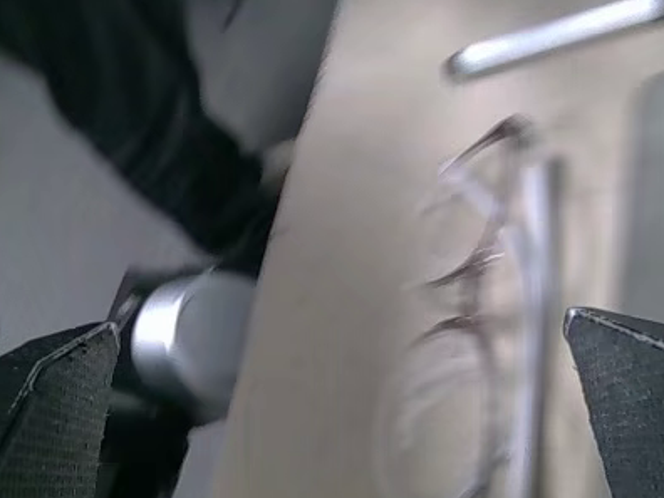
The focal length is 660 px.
depth of the surface at x=636, y=202
I need it in inches.
7
depth of the surface at x=59, y=34
I need it in inches.
35
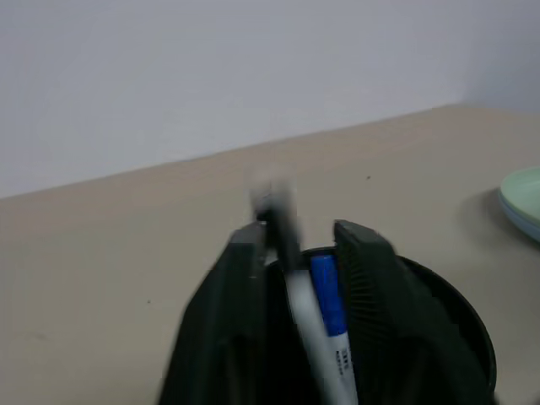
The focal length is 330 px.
depth of the surface at x=456, y=240
I need it in inches.
13
depth of the surface at x=510, y=220
I need it in inches.
14
